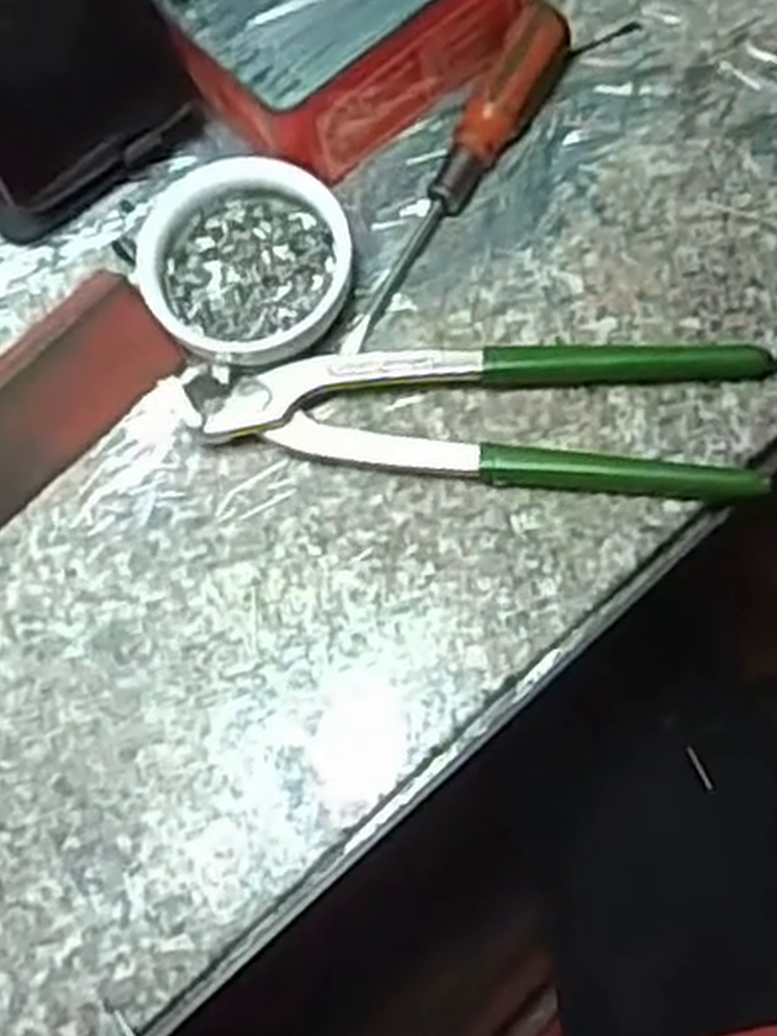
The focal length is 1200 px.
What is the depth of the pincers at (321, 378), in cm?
40.8
